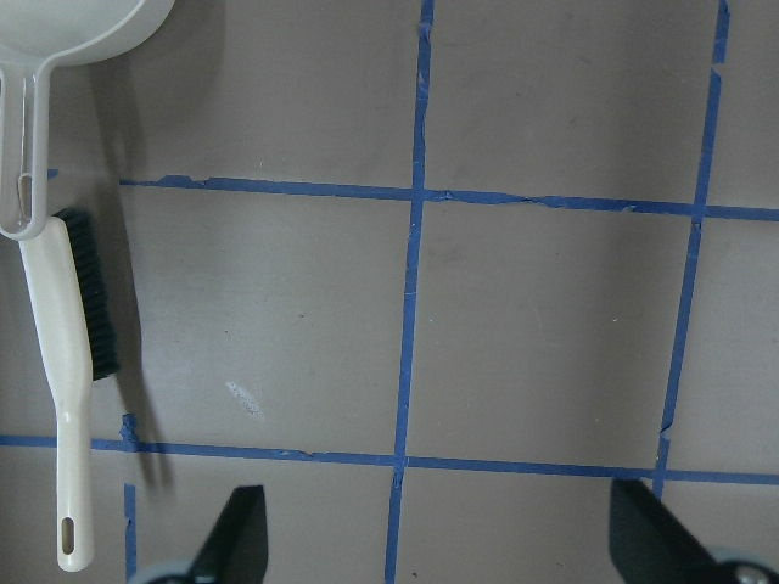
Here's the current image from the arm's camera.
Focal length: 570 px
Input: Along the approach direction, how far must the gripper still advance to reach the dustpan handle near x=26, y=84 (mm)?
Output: About 258 millimetres along the axis.
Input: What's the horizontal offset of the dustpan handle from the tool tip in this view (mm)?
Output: Roughly 272 millimetres left.
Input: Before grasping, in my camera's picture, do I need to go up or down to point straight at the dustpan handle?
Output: It has to go up to point at the dustpan handle.
